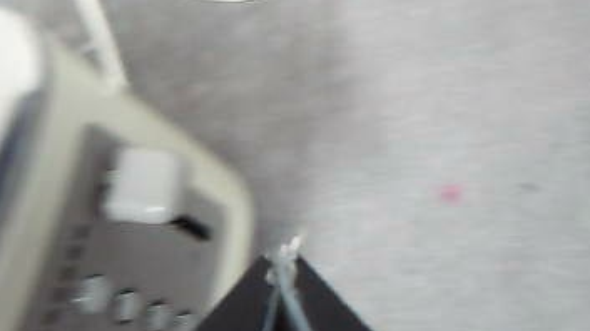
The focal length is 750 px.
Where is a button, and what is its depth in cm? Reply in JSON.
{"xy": [92, 293], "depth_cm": 27.1}
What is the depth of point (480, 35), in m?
0.390
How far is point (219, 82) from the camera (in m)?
0.445
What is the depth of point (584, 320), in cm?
31.6
